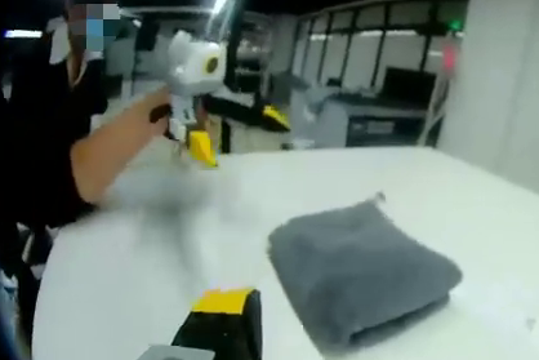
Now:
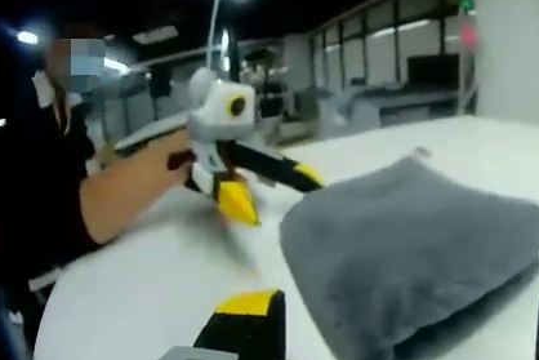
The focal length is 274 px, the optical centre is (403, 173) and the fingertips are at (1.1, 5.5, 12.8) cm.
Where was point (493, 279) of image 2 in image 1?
[411, 305]
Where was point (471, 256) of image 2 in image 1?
[401, 288]
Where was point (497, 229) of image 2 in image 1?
[421, 273]
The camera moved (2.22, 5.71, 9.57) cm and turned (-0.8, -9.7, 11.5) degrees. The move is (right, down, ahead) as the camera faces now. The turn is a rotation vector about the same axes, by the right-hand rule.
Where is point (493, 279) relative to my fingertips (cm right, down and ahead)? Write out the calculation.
Same point in image 1: (411, 305)
Lens distortion: too large to triangulate
Estimated depth ≈ 14.4 cm
Right of the camera ≈ 5.2 cm
Down from the camera ≈ 6.2 cm
Offset = (right, down, depth) - fingertips = (5.2, 6.2, 14.4) - (1.1, 5.5, 12.8) = (4.1, 0.7, 1.6) cm
Between the fingers? no
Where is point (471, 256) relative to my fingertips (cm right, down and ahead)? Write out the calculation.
Same point in image 1: (401, 288)
Lens distortion: too large to triangulate
Estimated depth ≈ 15.7 cm
Right of the camera ≈ 4.1 cm
Down from the camera ≈ 5.0 cm
Offset = (right, down, depth) - fingertips = (4.1, 5.0, 15.7) - (1.1, 5.5, 12.8) = (3.0, -0.5, 2.9) cm
Between the fingers? no
